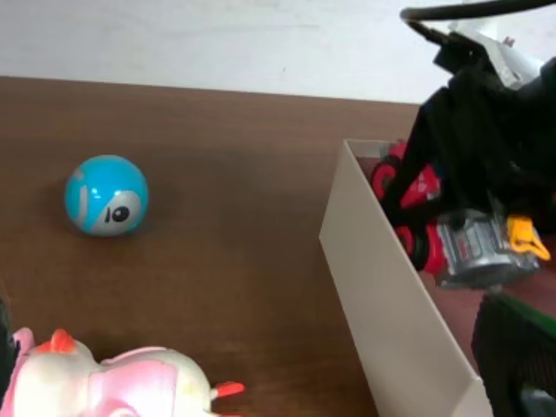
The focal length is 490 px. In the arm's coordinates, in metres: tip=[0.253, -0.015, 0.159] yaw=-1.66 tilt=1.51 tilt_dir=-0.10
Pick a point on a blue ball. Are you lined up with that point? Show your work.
Blue ball: pixel (106, 186)
Spot straight below the gripper: below the picture
Offset right in the picture ≈ -0.082 m
Offset up in the picture ≈ 0.211 m
Picture right, in the arm's axes = (cos(yaw), sin(yaw)) = (cos(-1.66), sin(-1.66)) = (-0.089, -0.996)
Picture up, in the arm's axes = (-sin(yaw), cos(yaw)) = (0.996, -0.089)
Move = offset right × picture right + offset up × picture up = -0.082 × (-0.089, -0.996) + 0.211 × (0.996, -0.089) = (0.217, 0.063) m
Target = tip + move = (0.253, -0.015) + (0.217, 0.063) = (0.470, 0.048) m
Distance to move = √(0.217² + 0.063²) = 0.226 m
Lined up (within 0.02 m)? 0.226 ≥ 0.02, so no
